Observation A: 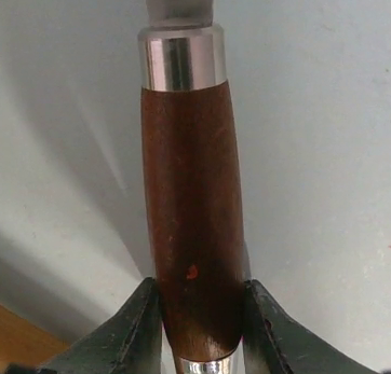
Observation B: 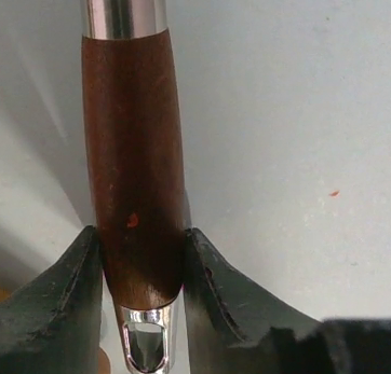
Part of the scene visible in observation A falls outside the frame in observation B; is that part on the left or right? left
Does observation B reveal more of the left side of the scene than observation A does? no
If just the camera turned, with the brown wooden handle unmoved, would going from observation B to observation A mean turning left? yes
